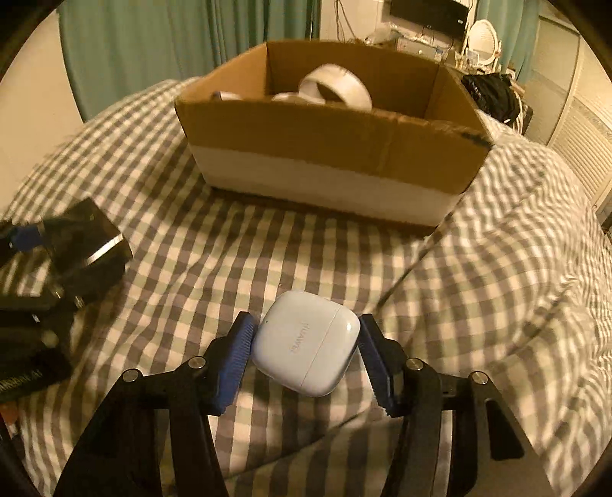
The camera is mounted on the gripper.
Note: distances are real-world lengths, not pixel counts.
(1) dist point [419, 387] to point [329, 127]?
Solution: approx. 12.9 cm
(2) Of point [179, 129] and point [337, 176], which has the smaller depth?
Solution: point [337, 176]
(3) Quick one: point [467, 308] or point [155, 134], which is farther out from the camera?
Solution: point [155, 134]
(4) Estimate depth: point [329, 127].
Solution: approx. 11.8 cm
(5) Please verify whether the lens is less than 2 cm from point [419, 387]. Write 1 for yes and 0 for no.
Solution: 0
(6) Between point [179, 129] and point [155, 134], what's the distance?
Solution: approx. 2.9 cm
